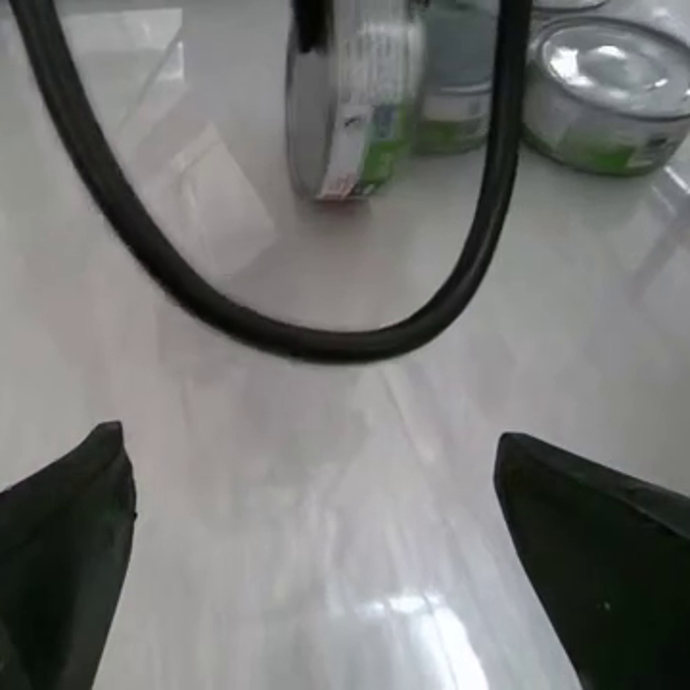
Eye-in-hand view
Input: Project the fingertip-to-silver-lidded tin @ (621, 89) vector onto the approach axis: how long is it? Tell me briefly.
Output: Around 210 millimetres to go.
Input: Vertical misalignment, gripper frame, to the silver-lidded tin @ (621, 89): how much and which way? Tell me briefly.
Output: It's 68 millimetres up.
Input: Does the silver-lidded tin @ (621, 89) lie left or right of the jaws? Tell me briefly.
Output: Hmm, right.
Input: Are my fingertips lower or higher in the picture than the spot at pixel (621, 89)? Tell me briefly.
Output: In the picture, the fingertips appear lower than the spot at pixel (621, 89).
